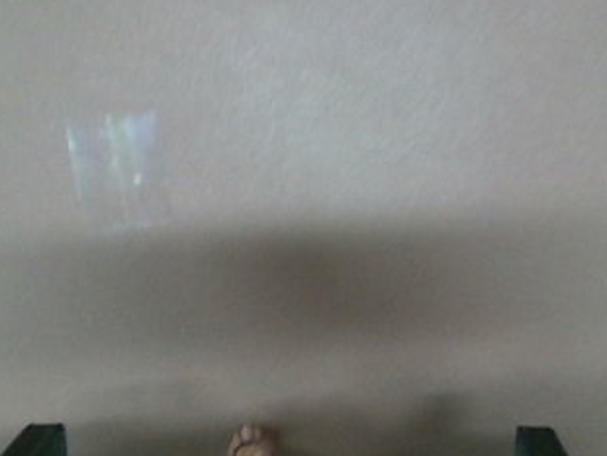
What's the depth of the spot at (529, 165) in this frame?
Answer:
19.7 cm.
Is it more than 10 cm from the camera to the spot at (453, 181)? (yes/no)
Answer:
Yes.
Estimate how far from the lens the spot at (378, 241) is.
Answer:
20.0 cm.
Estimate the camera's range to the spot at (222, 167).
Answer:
20.0 cm.
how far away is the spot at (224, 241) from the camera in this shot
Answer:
20.2 cm.
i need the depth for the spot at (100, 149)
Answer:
20.1 cm.
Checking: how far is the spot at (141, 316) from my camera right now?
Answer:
20.4 cm.
